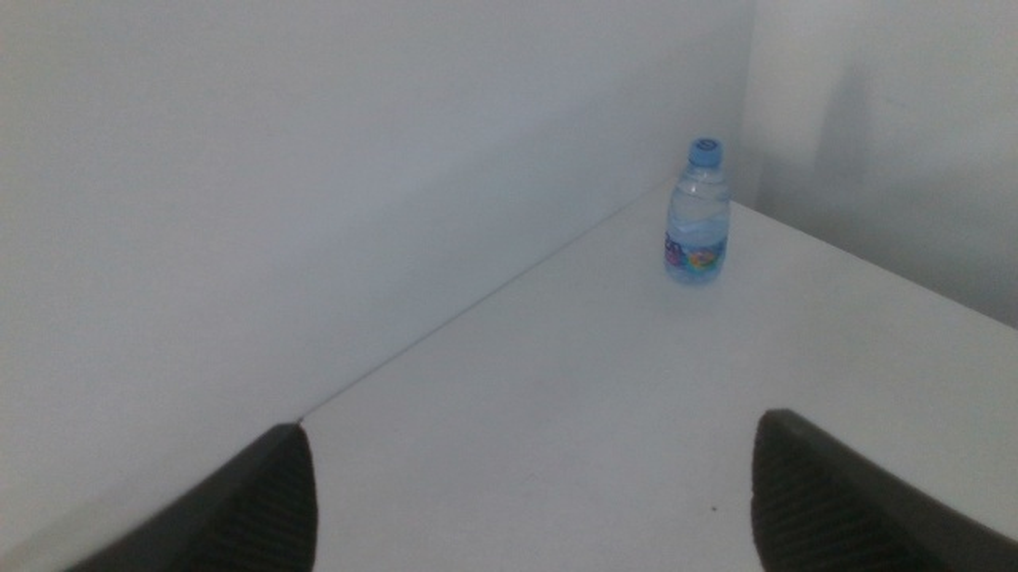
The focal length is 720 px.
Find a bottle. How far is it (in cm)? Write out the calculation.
Position in the image: (697, 208)
Endpoints: (670, 208), (729, 213)
Span in pixels = sqrt((729 - 670)^2 + (213 - 208)^2) = 59 px
Physical span: about 6.0 cm
Distance from the camera = focal length * physical span / span in pixels = 720 * 6.0 / 59 = 73.2 cm
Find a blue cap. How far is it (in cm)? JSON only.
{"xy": [705, 148], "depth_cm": 70.7}
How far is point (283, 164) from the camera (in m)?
0.57
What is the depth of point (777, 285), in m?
0.79
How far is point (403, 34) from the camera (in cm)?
58.6
